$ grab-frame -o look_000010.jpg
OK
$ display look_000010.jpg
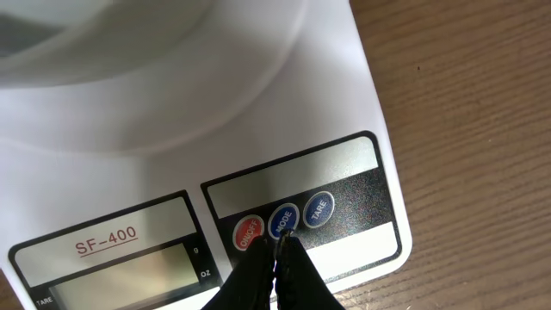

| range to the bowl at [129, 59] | 9.2 centimeters |
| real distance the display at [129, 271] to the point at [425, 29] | 16.2 centimeters |
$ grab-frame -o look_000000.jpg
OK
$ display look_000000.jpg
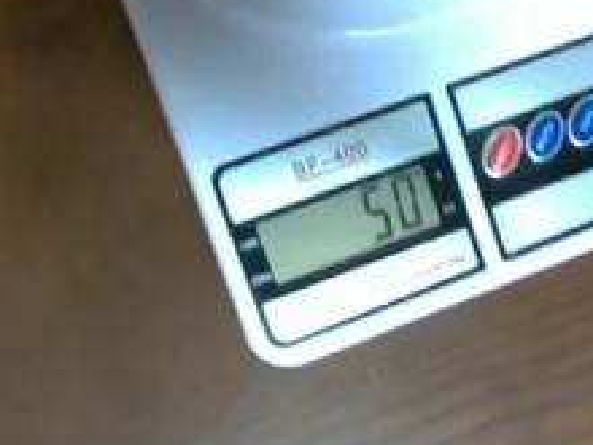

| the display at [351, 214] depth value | 25.4 centimeters |
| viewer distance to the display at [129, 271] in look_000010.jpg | 10.6 centimeters |
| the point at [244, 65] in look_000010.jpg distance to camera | 9.7 centimeters |
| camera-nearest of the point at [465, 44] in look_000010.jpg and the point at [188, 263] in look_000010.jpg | the point at [188, 263] in look_000010.jpg |
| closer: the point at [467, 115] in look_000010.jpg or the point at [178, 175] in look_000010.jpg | the point at [178, 175] in look_000010.jpg |
